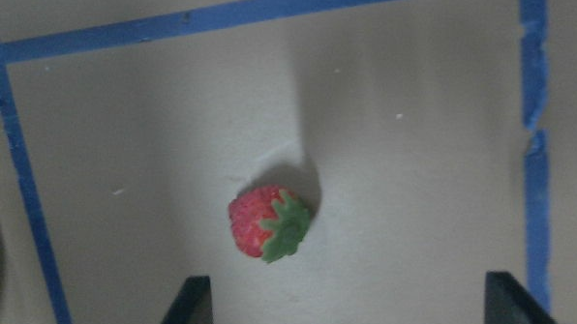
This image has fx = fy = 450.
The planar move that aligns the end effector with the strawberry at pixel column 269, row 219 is 2.9 centimeters left and 1.8 centimeters up.
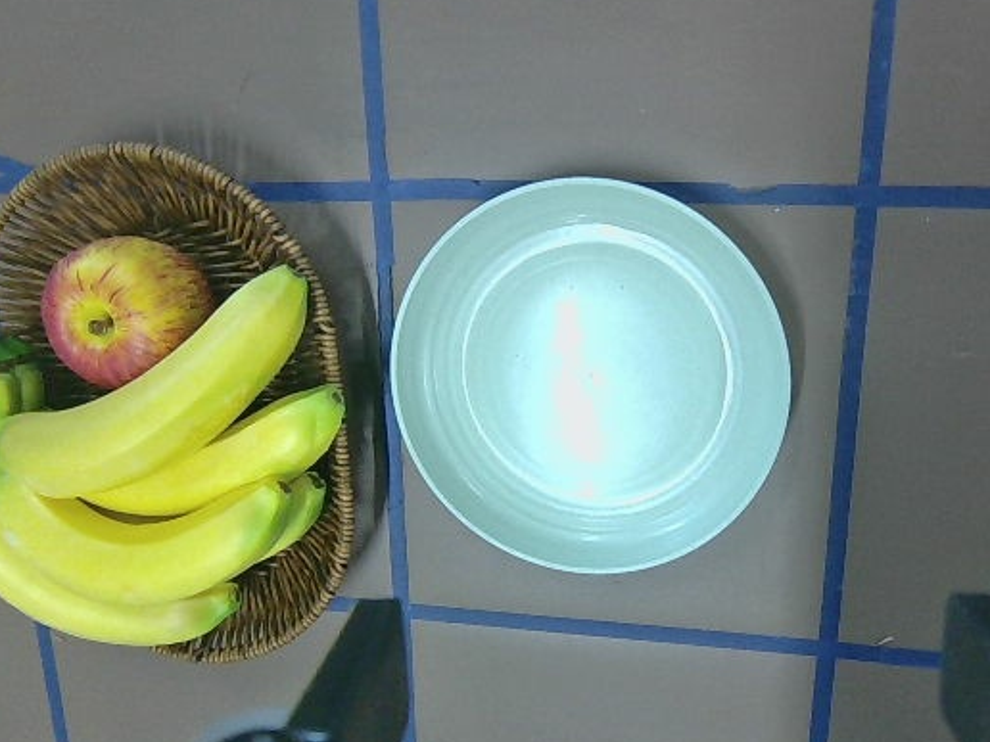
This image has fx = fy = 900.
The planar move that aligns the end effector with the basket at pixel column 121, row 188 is 26.3 centimeters left and 8.2 centimeters up.
